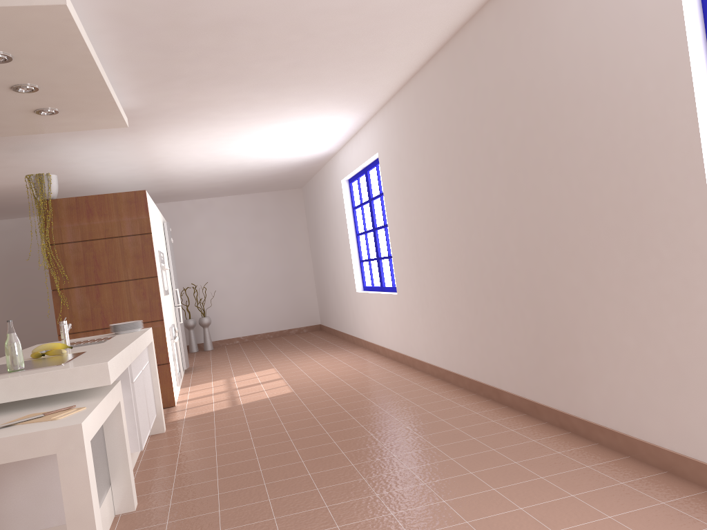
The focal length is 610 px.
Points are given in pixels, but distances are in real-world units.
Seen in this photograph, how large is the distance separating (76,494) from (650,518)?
207 cm

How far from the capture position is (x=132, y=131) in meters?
5.41

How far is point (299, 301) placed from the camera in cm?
1063

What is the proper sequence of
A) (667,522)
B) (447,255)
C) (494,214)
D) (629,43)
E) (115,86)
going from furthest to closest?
(447,255) → (115,86) → (494,214) → (629,43) → (667,522)

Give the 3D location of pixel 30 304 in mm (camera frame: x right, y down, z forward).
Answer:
(-5081, 625, 9639)

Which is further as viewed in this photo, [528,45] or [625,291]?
[528,45]

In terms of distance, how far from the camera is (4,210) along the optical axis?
28.5 feet

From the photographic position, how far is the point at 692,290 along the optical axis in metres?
2.39

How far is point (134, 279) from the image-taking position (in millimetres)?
5545

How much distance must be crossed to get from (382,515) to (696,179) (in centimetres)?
183

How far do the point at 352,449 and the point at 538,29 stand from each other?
8.27ft

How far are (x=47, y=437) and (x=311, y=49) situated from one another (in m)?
2.84

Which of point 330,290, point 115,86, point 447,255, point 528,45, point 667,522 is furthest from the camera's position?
point 330,290

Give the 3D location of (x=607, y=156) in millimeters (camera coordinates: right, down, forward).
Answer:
(1148, -491, 2762)

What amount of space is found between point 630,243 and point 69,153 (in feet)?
17.0

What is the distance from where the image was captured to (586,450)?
304 centimetres

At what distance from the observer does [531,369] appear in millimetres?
3691

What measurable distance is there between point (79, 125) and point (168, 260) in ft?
10.4

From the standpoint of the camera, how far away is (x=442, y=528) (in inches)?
94.3

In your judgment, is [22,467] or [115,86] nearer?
[22,467]

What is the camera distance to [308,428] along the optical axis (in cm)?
419

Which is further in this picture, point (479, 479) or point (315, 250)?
point (315, 250)

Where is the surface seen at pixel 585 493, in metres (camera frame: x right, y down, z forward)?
(0.96, 0.95, 2.54)
